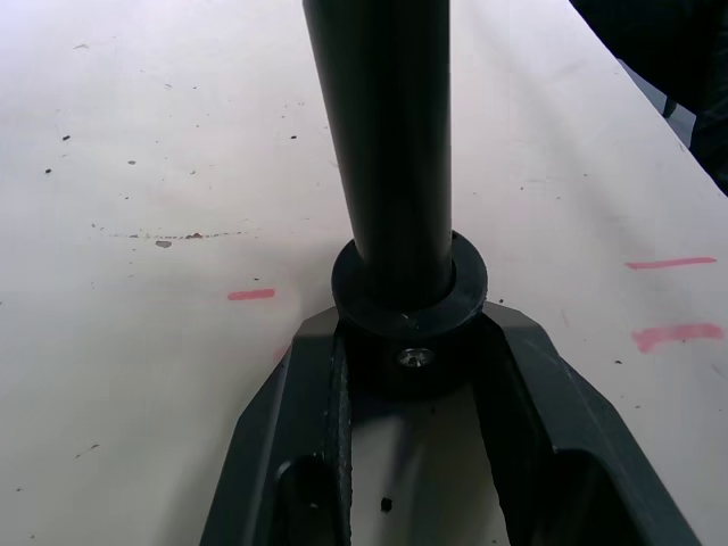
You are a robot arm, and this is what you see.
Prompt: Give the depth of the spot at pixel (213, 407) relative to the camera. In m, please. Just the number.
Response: 0.092

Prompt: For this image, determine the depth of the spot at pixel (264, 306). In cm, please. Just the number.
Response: 10.8

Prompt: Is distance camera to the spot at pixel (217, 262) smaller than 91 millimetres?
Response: No.

